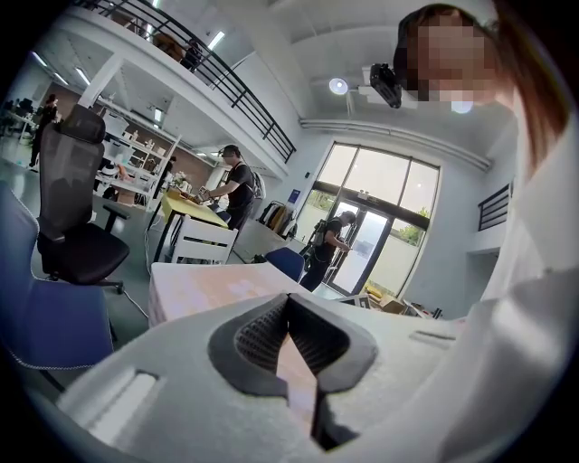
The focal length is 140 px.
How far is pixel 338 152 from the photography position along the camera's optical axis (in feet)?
14.06

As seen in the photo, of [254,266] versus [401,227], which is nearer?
[254,266]

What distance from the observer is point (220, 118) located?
2310 mm

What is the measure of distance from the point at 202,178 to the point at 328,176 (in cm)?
608.9

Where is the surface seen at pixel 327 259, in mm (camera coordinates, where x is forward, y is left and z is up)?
(1893, -552, -460)

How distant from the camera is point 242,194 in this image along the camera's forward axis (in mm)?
1705

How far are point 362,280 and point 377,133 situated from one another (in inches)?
169.02

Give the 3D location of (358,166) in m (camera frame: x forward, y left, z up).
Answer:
(3.836, -2.211, 1.903)

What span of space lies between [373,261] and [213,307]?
3.73m

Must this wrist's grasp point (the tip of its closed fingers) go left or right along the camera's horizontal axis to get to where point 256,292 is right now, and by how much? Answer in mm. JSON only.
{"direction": "left", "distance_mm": 141}

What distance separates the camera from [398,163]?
3.24 m

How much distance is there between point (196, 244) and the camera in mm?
724

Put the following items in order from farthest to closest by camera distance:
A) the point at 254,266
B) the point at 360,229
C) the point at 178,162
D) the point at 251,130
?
the point at 178,162 → the point at 360,229 → the point at 251,130 → the point at 254,266

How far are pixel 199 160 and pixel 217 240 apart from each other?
23.146 feet

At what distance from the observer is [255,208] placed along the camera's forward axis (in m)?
4.85

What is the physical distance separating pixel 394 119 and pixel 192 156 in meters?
8.19

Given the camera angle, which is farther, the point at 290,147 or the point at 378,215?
the point at 290,147

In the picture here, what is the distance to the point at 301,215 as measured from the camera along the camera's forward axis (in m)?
4.40

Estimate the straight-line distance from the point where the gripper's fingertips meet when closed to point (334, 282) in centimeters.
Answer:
386.6

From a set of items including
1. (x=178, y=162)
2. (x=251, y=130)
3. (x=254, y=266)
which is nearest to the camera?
(x=254, y=266)

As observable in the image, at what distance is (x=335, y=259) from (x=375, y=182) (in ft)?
8.39

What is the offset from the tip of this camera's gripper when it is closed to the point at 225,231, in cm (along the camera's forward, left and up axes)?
(75.1, 42.4, 2.1)

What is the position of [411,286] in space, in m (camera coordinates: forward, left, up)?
(2.356, -2.796, -1.353)

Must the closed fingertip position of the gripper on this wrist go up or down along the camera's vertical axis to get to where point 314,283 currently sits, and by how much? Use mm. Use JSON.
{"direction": "down", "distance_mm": 778}

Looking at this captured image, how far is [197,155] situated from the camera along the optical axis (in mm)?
5439

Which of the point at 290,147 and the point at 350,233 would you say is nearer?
the point at 350,233

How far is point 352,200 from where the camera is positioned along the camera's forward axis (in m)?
3.69
